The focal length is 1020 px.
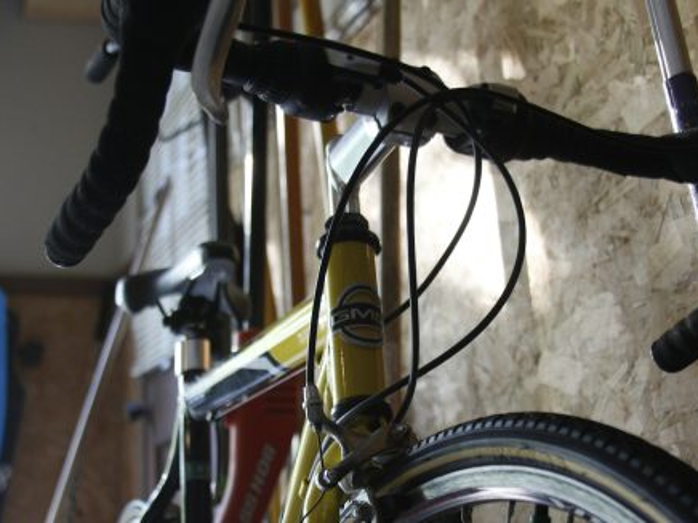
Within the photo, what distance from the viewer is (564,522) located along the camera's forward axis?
0.61 m

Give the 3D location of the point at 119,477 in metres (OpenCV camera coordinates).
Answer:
(-0.69, 0.64, 3.03)

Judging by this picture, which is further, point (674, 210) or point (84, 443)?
point (84, 443)

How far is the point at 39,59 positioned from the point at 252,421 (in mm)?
2078

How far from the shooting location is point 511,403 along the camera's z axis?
142cm

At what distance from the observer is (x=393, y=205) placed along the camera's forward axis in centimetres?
153

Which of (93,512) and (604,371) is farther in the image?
(93,512)

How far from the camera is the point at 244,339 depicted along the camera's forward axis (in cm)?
145

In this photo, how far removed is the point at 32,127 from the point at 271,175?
3.98ft

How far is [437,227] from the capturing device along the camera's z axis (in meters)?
1.63

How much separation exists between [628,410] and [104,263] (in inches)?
86.7

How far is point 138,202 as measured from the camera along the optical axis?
317cm

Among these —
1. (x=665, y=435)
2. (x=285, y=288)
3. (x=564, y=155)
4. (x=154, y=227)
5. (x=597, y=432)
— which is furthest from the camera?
(x=154, y=227)

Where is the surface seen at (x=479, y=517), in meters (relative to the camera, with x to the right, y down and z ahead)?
(0.14, 0.28, 1.11)

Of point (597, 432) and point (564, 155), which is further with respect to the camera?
point (564, 155)

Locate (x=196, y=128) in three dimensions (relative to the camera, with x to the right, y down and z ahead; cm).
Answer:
(-40, -35, 269)

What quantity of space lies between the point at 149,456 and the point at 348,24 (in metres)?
1.44

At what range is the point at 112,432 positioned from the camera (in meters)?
3.05

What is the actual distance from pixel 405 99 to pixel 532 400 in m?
0.75

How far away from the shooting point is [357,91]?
2.28ft

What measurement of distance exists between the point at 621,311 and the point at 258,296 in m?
0.71

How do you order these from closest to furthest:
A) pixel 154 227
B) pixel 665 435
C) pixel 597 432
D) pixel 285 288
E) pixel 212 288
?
pixel 597 432, pixel 665 435, pixel 212 288, pixel 285 288, pixel 154 227

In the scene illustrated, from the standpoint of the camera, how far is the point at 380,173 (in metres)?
1.64
